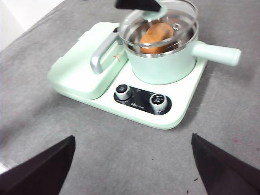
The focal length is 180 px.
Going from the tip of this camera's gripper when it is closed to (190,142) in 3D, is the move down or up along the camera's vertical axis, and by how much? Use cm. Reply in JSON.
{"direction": "down", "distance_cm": 6.2}

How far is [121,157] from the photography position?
1.241ft

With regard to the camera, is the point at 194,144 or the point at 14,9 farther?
the point at 14,9

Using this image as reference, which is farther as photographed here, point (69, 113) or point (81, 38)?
point (81, 38)

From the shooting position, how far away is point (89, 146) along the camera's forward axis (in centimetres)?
41.0

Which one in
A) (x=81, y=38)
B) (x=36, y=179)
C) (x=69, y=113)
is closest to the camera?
(x=36, y=179)

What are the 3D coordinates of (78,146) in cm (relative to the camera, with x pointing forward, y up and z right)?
(41.5, -11.3, -12.3)

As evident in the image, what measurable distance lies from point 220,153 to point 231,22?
59.9 cm

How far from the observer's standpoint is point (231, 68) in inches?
18.07

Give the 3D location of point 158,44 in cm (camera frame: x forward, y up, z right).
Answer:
(34.4, 9.8, 4.8)

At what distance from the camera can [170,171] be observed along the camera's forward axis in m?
0.342

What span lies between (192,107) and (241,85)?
0.126 m

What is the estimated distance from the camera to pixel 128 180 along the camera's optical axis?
13.67 inches

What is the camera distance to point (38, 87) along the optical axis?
22.70 inches

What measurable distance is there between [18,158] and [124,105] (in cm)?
28.2

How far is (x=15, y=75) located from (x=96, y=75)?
0.405m

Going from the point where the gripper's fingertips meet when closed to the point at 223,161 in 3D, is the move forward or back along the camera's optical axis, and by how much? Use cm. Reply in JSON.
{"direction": "back", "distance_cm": 3.7}

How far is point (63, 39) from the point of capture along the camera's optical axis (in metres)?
0.726

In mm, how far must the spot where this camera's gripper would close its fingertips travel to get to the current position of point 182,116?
252

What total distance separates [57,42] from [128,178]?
600 millimetres

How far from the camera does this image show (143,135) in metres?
0.397

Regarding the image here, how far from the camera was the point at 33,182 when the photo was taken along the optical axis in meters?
0.080

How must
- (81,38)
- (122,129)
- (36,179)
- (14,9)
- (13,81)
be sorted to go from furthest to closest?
(14,9), (13,81), (81,38), (122,129), (36,179)

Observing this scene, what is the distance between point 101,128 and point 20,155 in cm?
20.4

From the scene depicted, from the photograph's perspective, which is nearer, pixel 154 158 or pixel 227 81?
pixel 154 158

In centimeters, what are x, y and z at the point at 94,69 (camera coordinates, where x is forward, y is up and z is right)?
(41.1, 6.2, -8.7)

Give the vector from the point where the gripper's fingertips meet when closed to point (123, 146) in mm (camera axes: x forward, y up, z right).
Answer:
(270, -76, -22)
